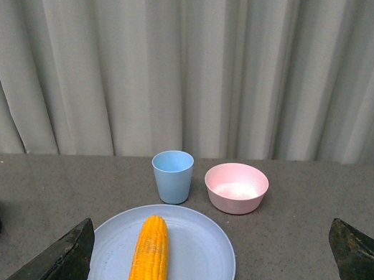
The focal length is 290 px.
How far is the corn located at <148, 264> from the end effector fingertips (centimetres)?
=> It measures 29.3 centimeters.
